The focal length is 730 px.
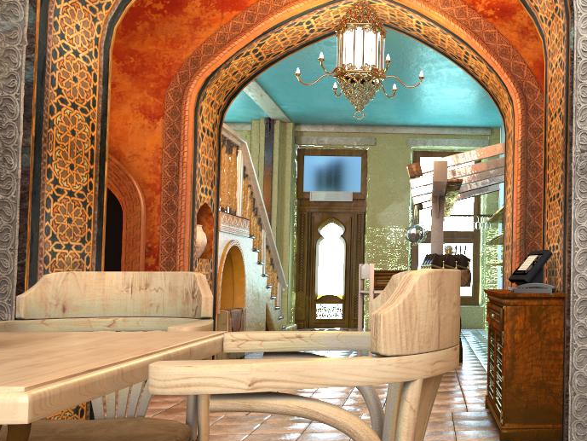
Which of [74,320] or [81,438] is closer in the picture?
[81,438]

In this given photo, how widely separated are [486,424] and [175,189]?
4.59 metres

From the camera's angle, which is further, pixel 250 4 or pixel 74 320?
pixel 250 4

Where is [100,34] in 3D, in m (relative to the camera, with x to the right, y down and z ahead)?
(-1.47, -1.45, 6.38)

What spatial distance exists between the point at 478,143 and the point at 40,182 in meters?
11.6

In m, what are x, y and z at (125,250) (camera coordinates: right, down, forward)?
(-1.73, 0.33, 8.60)

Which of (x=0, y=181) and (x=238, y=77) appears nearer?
(x=0, y=181)

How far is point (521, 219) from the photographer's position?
781 cm

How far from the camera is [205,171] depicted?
910 cm

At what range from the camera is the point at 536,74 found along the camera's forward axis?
7.98 meters

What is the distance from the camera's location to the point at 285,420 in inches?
236

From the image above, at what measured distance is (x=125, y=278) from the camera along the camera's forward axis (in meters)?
2.88

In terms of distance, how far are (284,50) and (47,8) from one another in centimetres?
416

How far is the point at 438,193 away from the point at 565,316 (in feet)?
18.3

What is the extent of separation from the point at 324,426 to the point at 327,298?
34.8ft

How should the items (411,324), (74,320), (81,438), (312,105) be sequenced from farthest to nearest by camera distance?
(312,105) → (74,320) → (81,438) → (411,324)

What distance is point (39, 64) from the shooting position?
5527 millimetres

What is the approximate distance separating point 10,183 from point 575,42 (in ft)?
12.5

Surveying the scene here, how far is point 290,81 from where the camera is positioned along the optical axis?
12.9 metres

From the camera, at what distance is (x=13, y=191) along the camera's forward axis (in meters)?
5.32

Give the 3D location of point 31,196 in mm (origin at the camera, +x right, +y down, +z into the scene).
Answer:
(-1656, -147, 5435)

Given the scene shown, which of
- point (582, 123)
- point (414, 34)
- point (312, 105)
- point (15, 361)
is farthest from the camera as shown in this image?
point (312, 105)

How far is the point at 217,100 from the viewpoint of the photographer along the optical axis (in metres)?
9.30
